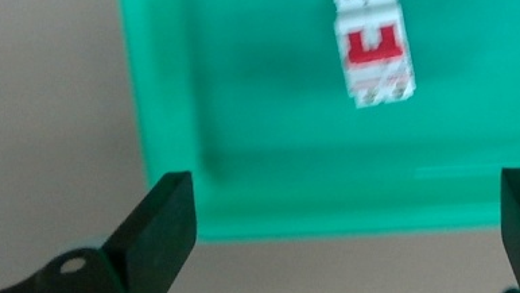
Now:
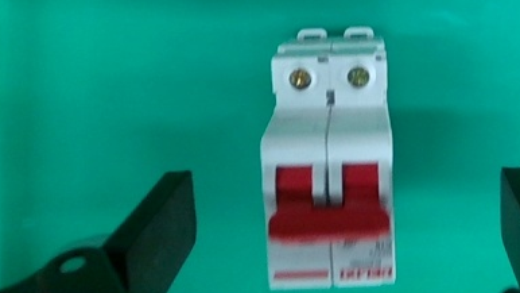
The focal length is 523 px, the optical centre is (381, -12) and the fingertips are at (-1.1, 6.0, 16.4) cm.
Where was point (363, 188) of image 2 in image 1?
[389, 37]
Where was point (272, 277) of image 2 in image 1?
[351, 87]
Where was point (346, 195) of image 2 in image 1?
[381, 41]
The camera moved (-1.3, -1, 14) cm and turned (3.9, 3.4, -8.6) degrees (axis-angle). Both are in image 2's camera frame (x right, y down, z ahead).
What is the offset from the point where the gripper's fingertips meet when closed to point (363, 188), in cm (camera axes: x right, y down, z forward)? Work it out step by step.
In image 1: (389, 37)
Lens distortion: small
Corrected for the turn = (389, 37) rotated by (-3.9, -3.4, 8.6) degrees = (348, 71)
Disparity in y = 71 − 188 = -117 px
Pixels from centre = 71 − (-12) = 83 px
Depth = (focal length × move down − pixels from centre × move ahead) / disparity = (523 × (-1) − 83 × 14) / (-117) = (-523 − 1162) / (-117) = -1685 / (-117) = 14.4 cm
Right of the camera = (x − centre x) × depth / focal length = (363 − 381) × 14.4 / 523 = -0.5 cm
Down from the camera = (y − centre y) × depth / focal length = (188 − (-12)) × 14.4 / 523 = 5.5 cm
From the fingertips = (right, down, depth) − fingertips = (-0.5, 5.5, 14.4) − (-1.1, 6.0, 16.4) = (0.6, -0.5, -2.0) cm
Between the fingers? yes
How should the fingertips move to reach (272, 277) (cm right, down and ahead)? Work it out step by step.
In image 1: (351, 87)
Lens distortion: small
Corrected for the turn = (351, 87) rotated by (-3.9, -3.4, 8.6) degrees = (302, 117)
Disparity in y = 117 − 277 = -160 px
Pixels from centre = 117 − (-12) = 129 px
Depth = (focal length × move down − pixels from centre × move ahead) / disparity = (523 × (-1) − 129 × 14) / (-160) = (-523 − 1806) / (-160) = -2329 / (-160) = 14.6 cm
Right of the camera = (x − centre x) × depth / focal length = (272 − 381) × 14.6 / 523 = -3.0 cm
Down from the camera = (y − centre y) × depth / focal length = (277 − (-12)) × 14.6 / 523 = 8.1 cm
From the fingertips = (right, down, depth) − fingertips = (-3.0, 8.1, 14.6) − (-1.1, 6.0, 16.4) = (-1.9, 2.1, -1.8) cm
Between the fingers? no
